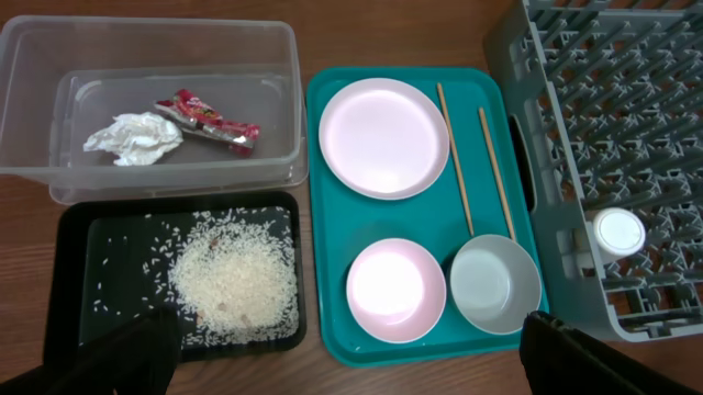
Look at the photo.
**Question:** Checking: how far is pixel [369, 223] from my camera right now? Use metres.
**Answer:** 0.483 meters.

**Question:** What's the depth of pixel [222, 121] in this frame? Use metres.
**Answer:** 0.466 meters.

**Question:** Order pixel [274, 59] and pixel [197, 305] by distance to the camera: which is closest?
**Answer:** Pixel [197, 305].

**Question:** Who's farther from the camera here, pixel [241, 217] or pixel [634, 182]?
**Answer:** Pixel [634, 182].

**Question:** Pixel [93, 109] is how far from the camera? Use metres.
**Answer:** 0.473 meters.

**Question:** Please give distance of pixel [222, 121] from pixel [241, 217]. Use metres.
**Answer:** 0.129 meters.

